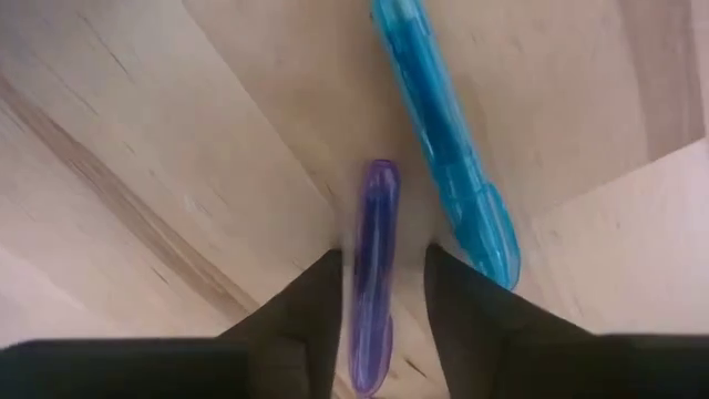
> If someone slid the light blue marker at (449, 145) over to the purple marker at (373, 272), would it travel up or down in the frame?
Down
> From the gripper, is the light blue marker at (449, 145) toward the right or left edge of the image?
Right
